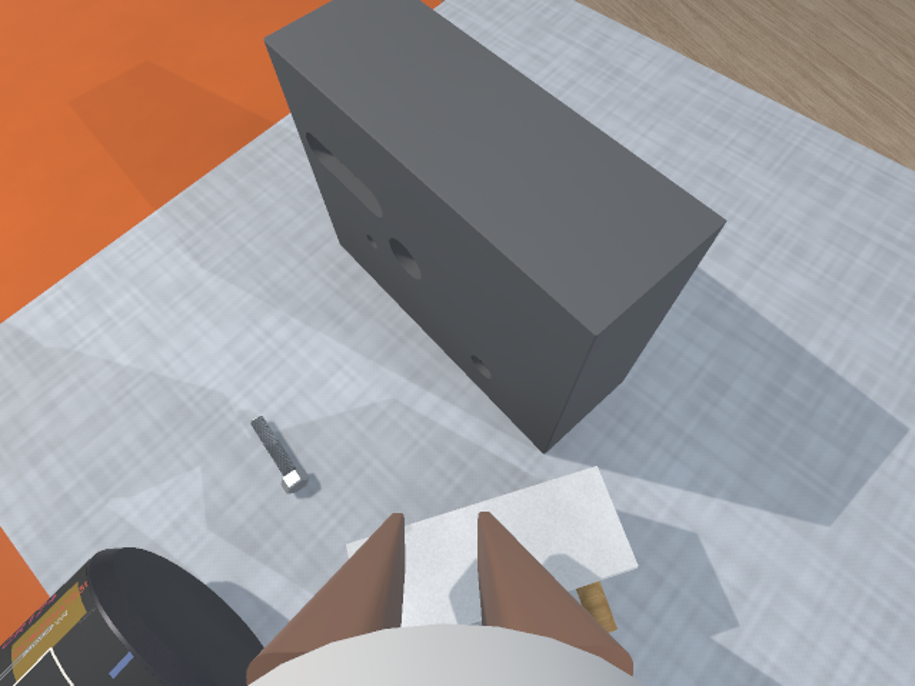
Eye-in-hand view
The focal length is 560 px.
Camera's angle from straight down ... 26°
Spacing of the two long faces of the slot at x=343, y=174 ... 1.4 cm
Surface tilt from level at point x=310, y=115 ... 90°
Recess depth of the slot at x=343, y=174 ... 0.6 cm
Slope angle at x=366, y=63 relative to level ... 0°
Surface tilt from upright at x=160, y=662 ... 43°
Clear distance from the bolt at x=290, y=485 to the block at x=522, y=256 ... 7.8 cm
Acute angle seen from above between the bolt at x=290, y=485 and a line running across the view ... 53°
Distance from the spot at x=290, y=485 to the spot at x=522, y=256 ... 13.8 cm
